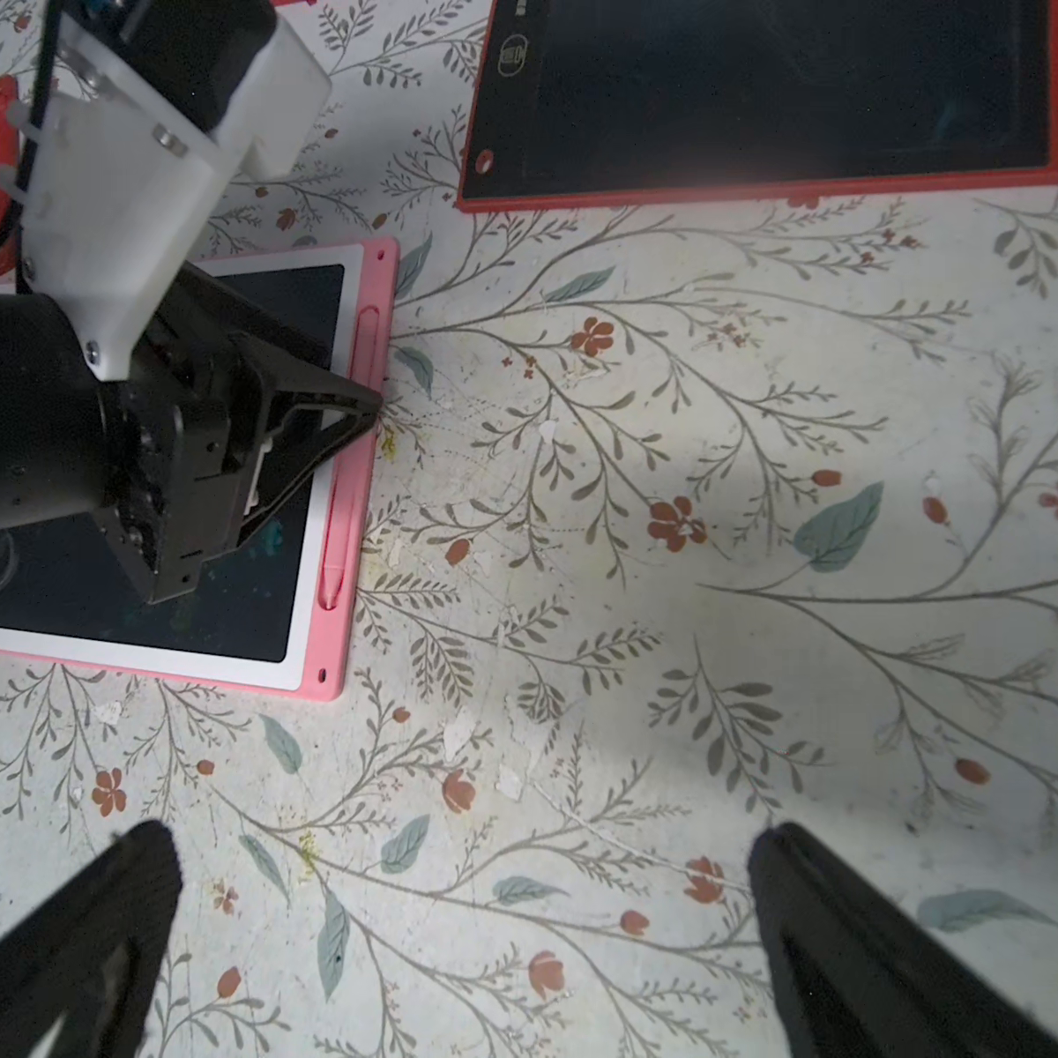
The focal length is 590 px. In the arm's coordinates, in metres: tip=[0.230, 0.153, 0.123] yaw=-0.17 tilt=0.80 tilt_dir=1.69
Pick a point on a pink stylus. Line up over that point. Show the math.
Pink stylus: pixel (351, 474)
Where the gripper would land: (574, 784)
Error right in the picture ~ -0.086 m
Error up in the picture ~ 0.108 m
Picture right, in the arm's axes = (cos(yaw), sin(yaw)) = (cos(-0.17), sin(-0.17)) = (0.986, -0.169)
Picture up, in the arm's axes = (-sin(yaw), cos(yaw)) = (0.169, 0.986)
Move = error right * picture right + error up * picture up = -0.086 * (0.986, -0.169) + 0.108 * (0.169, 0.986) = (-0.067, 0.121) m
Goal = tip + move = (0.230, 0.153) + (-0.067, 0.121) = (0.163, 0.274) m
Length of the move = sqrt((-0.067)**2 + 0.121**2) = 0.138 m
Lined up before moving (within 0.02 m)? 0.138 >= 0.02, so no
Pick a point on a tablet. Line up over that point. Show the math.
Tablet: pixel (220, 659)
Where the gripper would land: (574, 784)
Error right in the picture ~ -0.140 m
Error up in the picture ~ 0.040 m
Picture right, in the arm's axes = (cos(yaw), sin(yaw)) = (cos(-0.17), sin(-0.17)) = (0.986, -0.169)
Picture up, in the arm's axes = (-sin(yaw), cos(yaw)) = (0.169, 0.986)
Move = error right * picture right + error up * picture up = -0.140 * (0.986, -0.169) + 0.040 * (0.169, 0.986) = (-0.131, 0.063) m
Goal = tip + move = (0.230, 0.153) + (-0.131, 0.063) = (0.099, 0.216) m
Length of the move = sqrt((-0.131)**2 + 0.063**2) = 0.145 m
Lined up before moving (within 0.02 m)? 0.145 >= 0.02, so no
